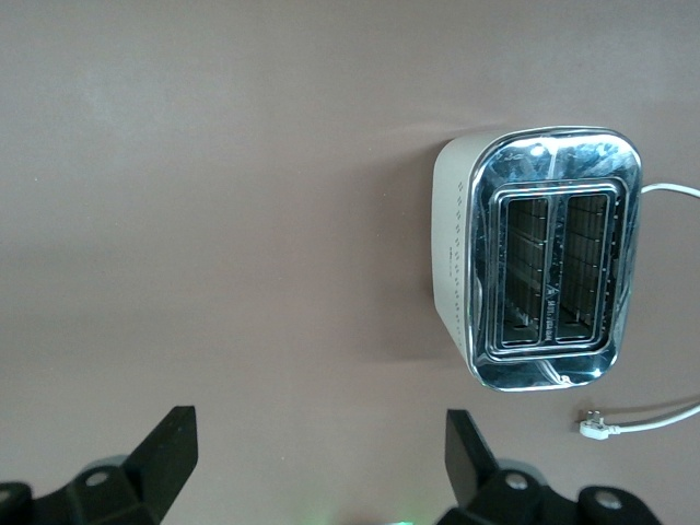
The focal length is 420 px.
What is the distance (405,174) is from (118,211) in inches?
14.27

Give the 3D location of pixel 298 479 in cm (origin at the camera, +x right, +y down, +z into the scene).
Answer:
(-8.5, 33.4, 65.2)

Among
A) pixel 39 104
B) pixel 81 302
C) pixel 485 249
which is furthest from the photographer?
pixel 81 302

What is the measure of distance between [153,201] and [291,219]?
0.567ft

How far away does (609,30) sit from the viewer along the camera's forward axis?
0.49 metres

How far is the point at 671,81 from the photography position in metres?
0.51

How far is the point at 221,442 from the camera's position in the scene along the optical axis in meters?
0.63

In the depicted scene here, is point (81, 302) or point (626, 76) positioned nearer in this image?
point (626, 76)

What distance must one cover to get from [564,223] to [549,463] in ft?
1.54

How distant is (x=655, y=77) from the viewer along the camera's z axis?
1.653 feet

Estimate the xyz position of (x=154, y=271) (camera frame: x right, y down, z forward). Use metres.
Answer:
(-0.259, 0.010, 0.552)

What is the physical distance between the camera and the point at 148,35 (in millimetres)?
475

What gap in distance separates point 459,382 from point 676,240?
13.70 inches

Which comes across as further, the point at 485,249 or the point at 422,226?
the point at 422,226

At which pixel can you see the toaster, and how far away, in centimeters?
(547, 275), 38.1 centimeters

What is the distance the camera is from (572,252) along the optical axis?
418 mm

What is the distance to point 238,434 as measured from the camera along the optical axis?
626 millimetres

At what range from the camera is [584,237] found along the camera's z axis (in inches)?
15.67
